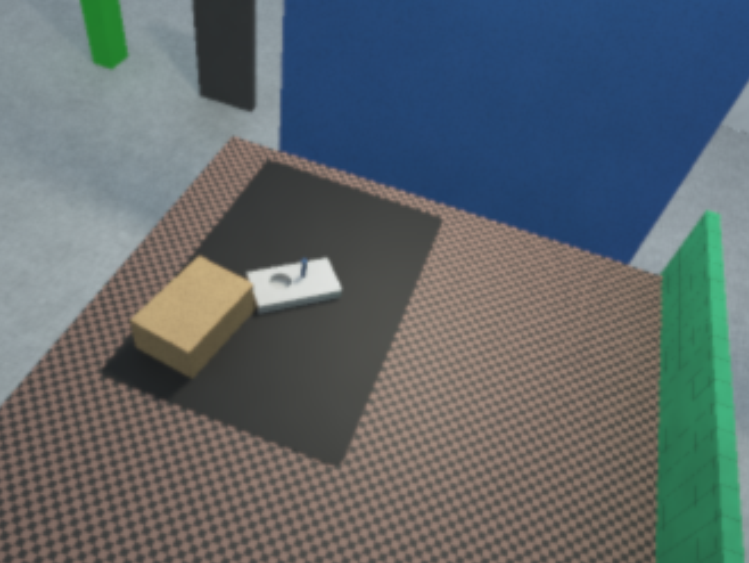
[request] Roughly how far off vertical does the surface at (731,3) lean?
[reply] 0°
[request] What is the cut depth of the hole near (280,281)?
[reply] 1.3 cm
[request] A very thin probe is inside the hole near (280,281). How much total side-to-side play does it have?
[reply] 3.1 cm
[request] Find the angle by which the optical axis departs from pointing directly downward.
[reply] 43°
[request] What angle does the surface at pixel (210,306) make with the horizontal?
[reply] 1°
